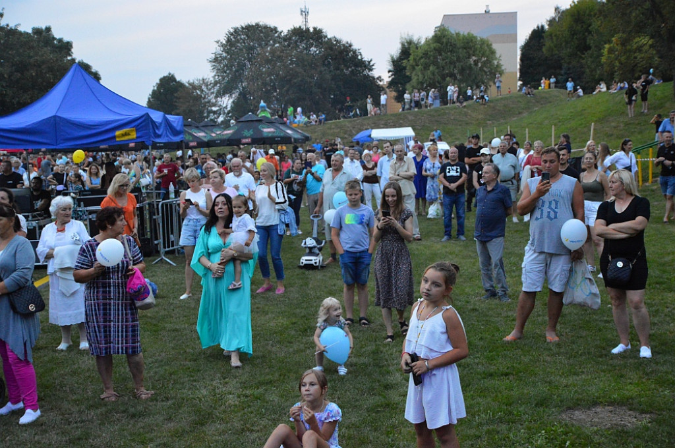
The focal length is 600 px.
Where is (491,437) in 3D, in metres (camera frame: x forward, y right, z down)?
(4.56, 1.16, 1.61)

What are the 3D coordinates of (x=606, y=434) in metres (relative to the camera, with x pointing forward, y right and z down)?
(4.47, 1.99, 1.56)

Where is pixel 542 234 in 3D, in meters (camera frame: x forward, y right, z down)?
(6.25, 2.12, 0.11)

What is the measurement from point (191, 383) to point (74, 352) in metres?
1.92

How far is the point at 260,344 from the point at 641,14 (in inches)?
1071

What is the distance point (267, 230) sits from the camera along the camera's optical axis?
9.41 meters

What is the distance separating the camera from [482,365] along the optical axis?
6066 millimetres

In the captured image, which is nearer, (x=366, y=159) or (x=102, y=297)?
(x=102, y=297)

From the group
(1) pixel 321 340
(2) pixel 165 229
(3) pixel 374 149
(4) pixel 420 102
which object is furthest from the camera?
(4) pixel 420 102

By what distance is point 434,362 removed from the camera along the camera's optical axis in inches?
142

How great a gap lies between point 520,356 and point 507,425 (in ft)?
5.16

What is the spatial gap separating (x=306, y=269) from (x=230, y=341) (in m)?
4.82

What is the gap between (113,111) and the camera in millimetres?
11586

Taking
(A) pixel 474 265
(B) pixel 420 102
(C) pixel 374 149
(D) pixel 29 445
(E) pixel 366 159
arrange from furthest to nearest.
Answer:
1. (B) pixel 420 102
2. (C) pixel 374 149
3. (E) pixel 366 159
4. (A) pixel 474 265
5. (D) pixel 29 445

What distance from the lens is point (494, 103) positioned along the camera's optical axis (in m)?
52.3

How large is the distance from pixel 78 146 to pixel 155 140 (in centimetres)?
136

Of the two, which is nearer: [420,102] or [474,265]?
[474,265]

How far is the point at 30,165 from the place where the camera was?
92.6 feet

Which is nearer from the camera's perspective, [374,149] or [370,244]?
[370,244]

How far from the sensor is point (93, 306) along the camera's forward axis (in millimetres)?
5238

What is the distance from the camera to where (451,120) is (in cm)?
4756

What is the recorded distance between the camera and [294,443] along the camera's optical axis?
382cm

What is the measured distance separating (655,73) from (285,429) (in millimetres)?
44947
